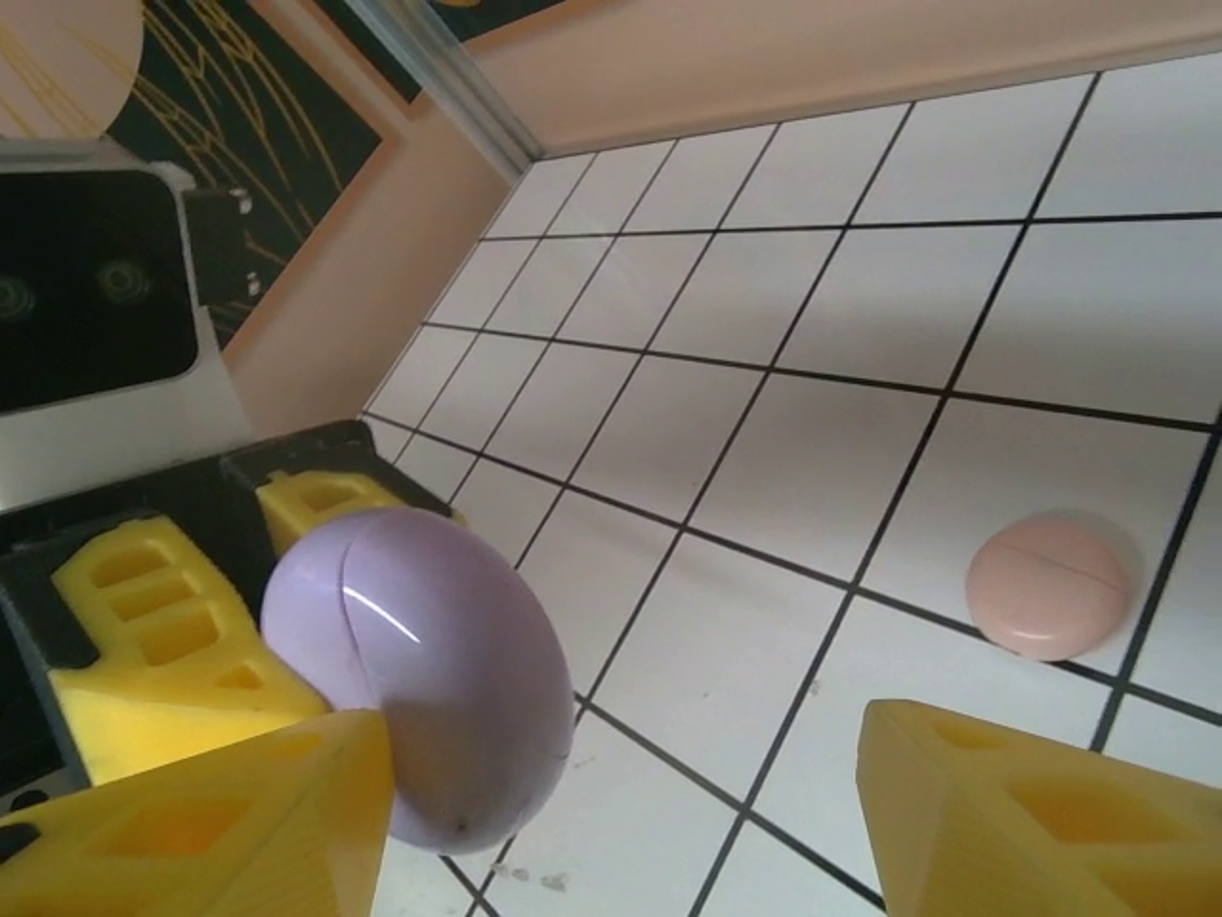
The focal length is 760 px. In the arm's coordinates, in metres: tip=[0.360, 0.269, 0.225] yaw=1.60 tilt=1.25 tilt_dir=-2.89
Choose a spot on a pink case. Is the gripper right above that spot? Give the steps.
Pink case: pixel (1051, 583)
Where the gripper would land: below the picture
Offset right in the picture ≈ 0.050 m
Offset up in the picture ≈ 0.102 m
Picture right, in the arm's axes = (cos(yaw), sin(yaw)) = (cos(1.60), sin(1.60)) = (-0.029, 1.000)
Picture up, in the arm's axes = (-sin(yaw), cos(yaw)) = (-1.000, -0.029)
Move = offset right × picture right + offset up × picture up = 0.050 × (-0.029, 1.000) + 0.102 × (-1.000, -0.029) = (-0.103, 0.047) m
Goal = tip + move = (0.360, 0.269) + (-0.103, 0.047) = (0.257, 0.316) m
Length of the move = √((-0.103)² + 0.047²) = 0.113 m
Lined up (within 0.02 m)? 0.113 ≥ 0.02, so no
